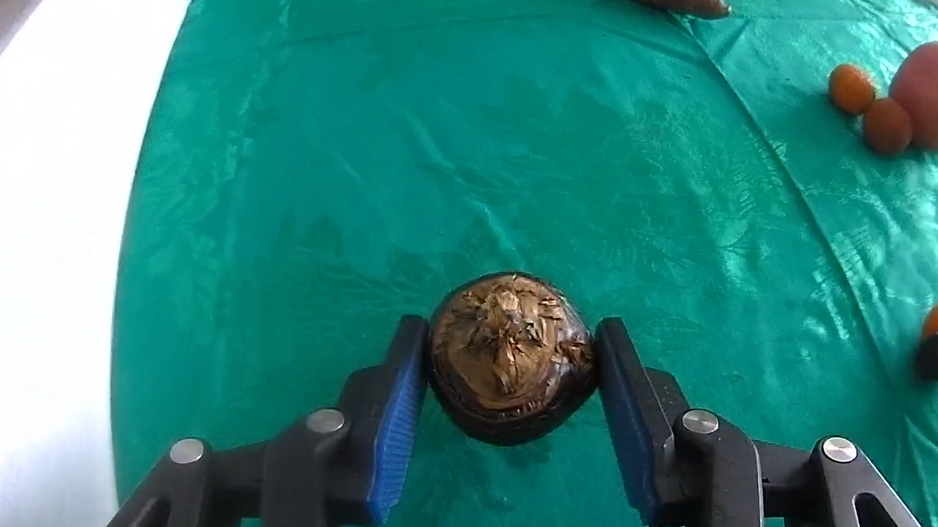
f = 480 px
the green tablecloth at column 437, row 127 ↔ the dark brown husked fruit at column 512, row 366 distance: 13 cm.
depth of the green tablecloth: 20 cm.
true width of the dark brown husked fruit: 4 cm.
depth of the dark brown husked fruit: 10 cm.
